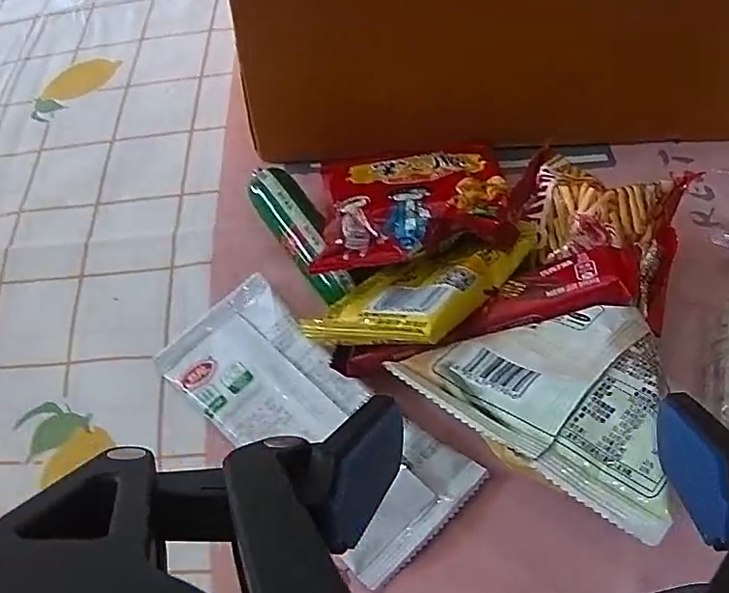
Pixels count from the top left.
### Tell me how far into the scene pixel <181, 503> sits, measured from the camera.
9.7 cm

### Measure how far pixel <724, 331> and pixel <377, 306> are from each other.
14.8 cm

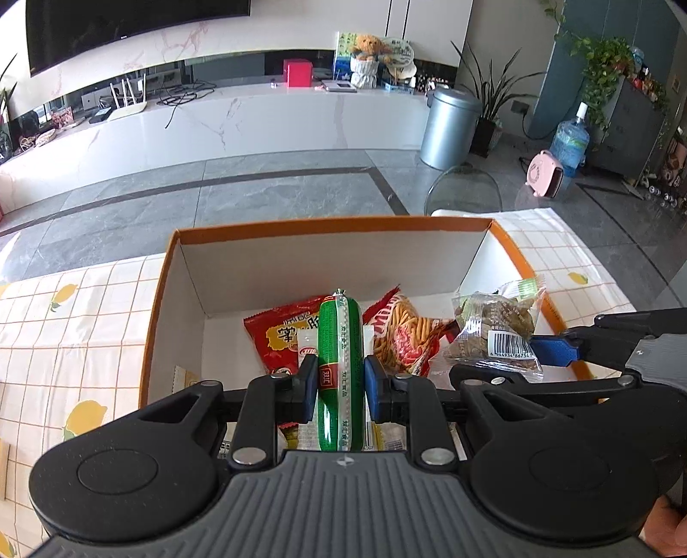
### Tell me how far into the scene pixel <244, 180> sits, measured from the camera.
125.4 cm

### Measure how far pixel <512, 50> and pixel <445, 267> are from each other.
206.3 cm

